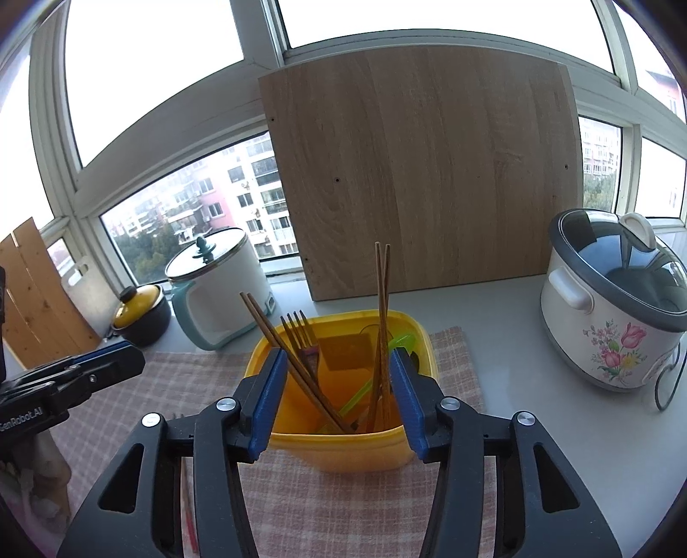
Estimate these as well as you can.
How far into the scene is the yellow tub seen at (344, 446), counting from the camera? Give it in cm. 13.6 cm
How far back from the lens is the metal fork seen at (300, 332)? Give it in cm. 23.2 cm
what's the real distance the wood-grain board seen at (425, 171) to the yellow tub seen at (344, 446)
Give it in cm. 36.5 cm
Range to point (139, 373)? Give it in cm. 12.2 cm
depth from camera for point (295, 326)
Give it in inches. 9.1 in
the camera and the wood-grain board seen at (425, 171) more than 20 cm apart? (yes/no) Yes
